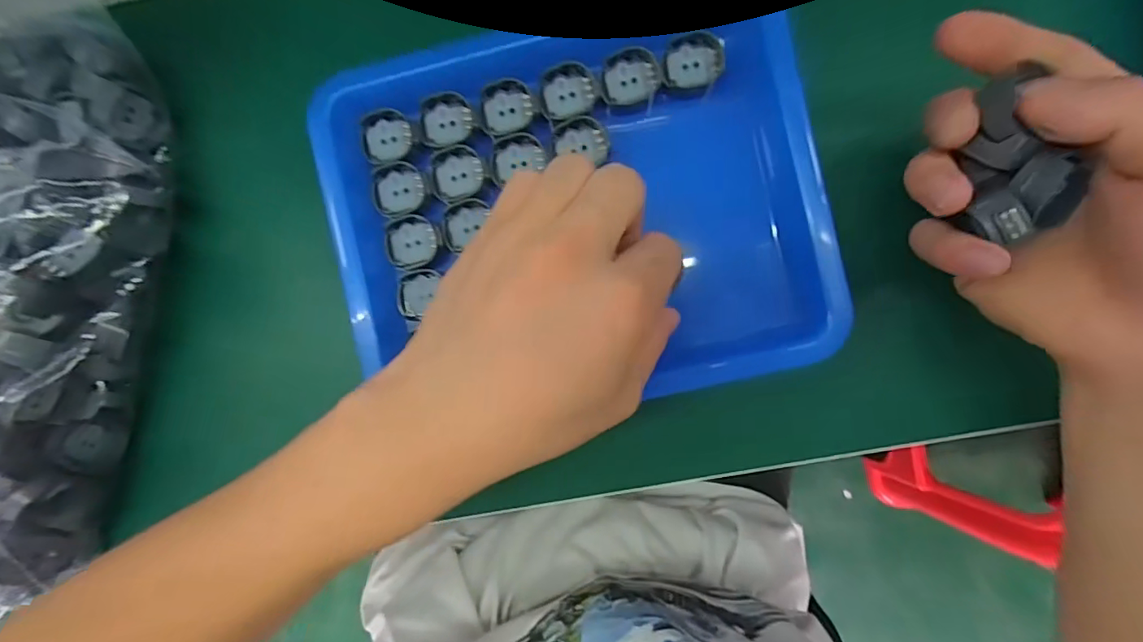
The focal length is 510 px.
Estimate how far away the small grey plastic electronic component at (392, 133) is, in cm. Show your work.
Edge pixels: (386, 109), (386, 164)
Real span ≈ 2.7 cm
Span in the image = 164 - 109 = 55 px
Depth = focal length × real span / span in the image = 510 × 2.7 / 55 = 25.0 cm
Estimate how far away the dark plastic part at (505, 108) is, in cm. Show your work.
Edge pixels: (507, 80), (507, 134)
Real span ≈ 2.6 cm
Span in the image = 134 - 80 = 54 px
Depth = focal length × real span / span in the image = 510 × 2.6 / 54 = 24.6 cm
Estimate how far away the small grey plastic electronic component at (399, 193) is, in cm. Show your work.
Edge pixels: (399, 162), (399, 216)
Real span ≈ 2.6 cm
Span in the image = 216 - 162 = 54 px
Depth = focal length × real span / span in the image = 510 × 2.6 / 54 = 24.6 cm
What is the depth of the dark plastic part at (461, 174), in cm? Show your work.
Edge pixels: (457, 145), (457, 202)
Real span ≈ 2.7 cm
Span in the image = 202 - 145 = 57 px
Depth = focal length × real span / span in the image = 510 × 2.7 / 57 = 24.2 cm
